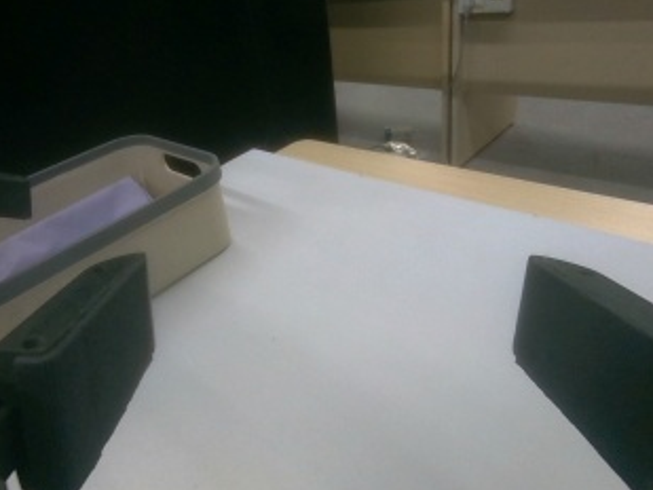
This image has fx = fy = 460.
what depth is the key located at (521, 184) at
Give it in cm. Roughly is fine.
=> not in the image
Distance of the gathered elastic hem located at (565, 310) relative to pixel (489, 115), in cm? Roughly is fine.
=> not in frame
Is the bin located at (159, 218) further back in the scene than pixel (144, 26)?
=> no
